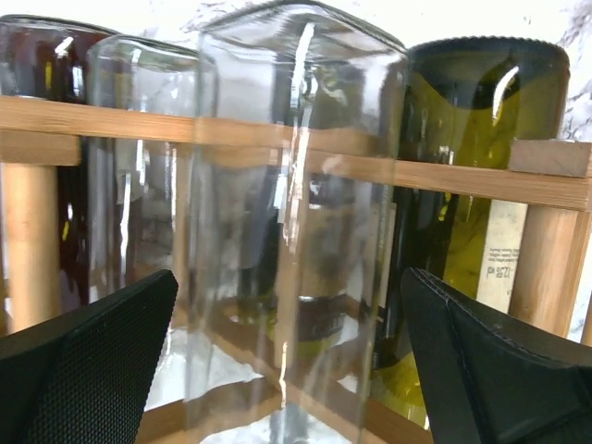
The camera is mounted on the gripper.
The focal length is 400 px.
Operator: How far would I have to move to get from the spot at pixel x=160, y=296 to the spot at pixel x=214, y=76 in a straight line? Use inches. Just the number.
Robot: 2.9
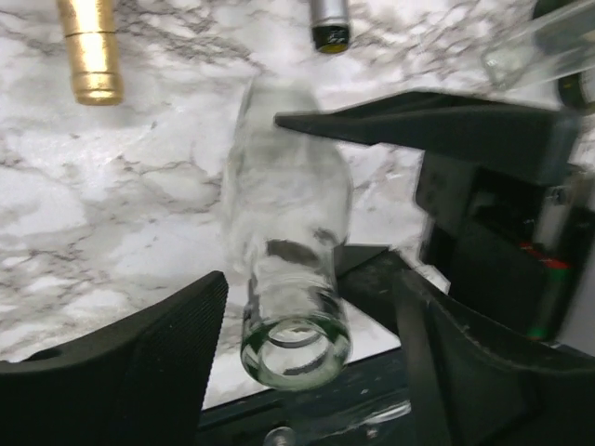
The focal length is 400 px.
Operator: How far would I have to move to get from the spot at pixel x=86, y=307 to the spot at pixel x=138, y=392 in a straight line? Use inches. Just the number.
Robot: 10.7
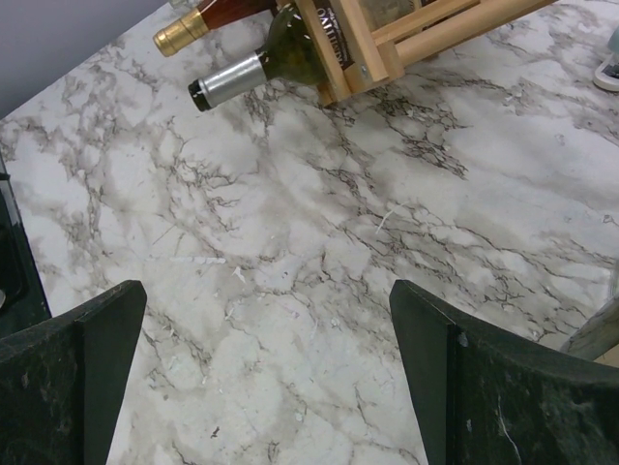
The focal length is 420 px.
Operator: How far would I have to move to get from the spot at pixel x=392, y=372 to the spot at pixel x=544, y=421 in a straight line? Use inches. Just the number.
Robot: 9.7
